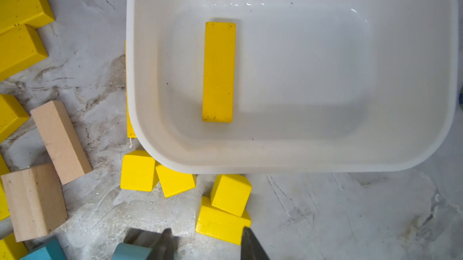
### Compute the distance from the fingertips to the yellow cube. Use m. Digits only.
0.085

